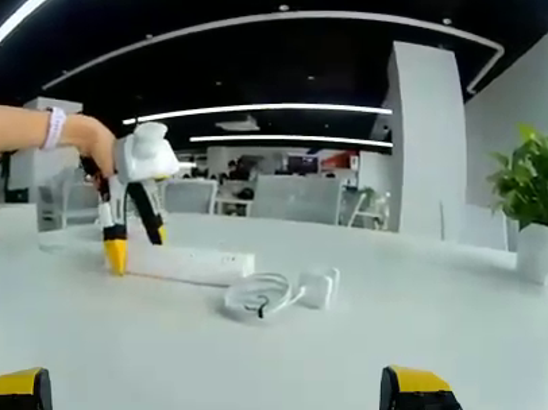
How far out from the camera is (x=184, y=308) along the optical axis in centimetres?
25.5

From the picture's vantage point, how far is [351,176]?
15.643 ft

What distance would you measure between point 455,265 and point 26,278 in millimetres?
808

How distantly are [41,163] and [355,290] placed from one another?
4.769m

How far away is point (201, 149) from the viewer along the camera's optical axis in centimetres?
519.2

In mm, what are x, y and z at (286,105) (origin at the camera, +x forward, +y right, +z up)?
(4433, 254, 1597)

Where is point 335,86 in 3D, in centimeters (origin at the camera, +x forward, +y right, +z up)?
(384.6, 93.9, 171.0)

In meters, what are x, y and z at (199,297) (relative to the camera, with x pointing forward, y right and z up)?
(0.289, -0.080, -0.100)

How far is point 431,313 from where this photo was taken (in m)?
0.285

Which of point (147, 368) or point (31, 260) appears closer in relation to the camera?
point (147, 368)

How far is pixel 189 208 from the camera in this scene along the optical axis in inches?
81.90

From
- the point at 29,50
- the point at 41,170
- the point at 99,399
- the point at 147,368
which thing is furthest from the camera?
the point at 41,170

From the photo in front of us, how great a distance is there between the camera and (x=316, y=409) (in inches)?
5.22

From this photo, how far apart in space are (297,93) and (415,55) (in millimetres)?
2172

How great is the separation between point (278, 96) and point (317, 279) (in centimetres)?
446.2

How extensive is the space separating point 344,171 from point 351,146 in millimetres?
487

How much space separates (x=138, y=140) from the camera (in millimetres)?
326

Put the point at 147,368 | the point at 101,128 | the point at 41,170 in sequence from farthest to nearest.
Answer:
1. the point at 41,170
2. the point at 101,128
3. the point at 147,368

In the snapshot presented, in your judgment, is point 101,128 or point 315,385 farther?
point 101,128

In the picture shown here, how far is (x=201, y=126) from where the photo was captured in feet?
17.171

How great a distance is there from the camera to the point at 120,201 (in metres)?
0.337

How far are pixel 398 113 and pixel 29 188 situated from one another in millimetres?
4977

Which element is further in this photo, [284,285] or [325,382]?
[284,285]
